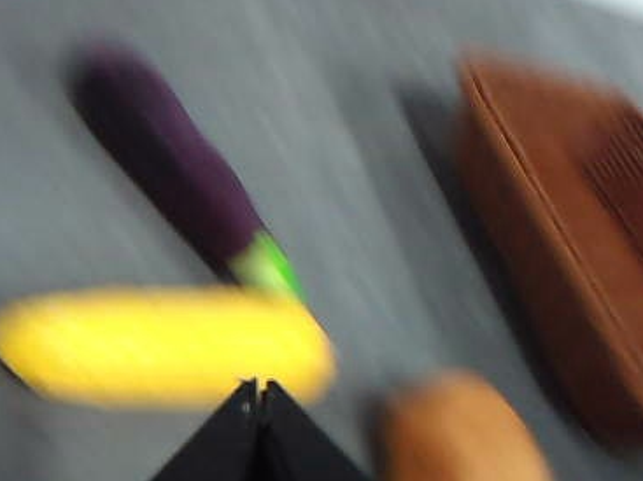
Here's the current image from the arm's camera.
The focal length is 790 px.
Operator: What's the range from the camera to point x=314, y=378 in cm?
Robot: 32.3 centimetres
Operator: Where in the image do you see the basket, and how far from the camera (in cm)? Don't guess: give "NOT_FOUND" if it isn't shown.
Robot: x=631, y=273, 56.4 centimetres
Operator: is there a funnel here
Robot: No
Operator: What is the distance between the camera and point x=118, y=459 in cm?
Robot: 29.0 centimetres
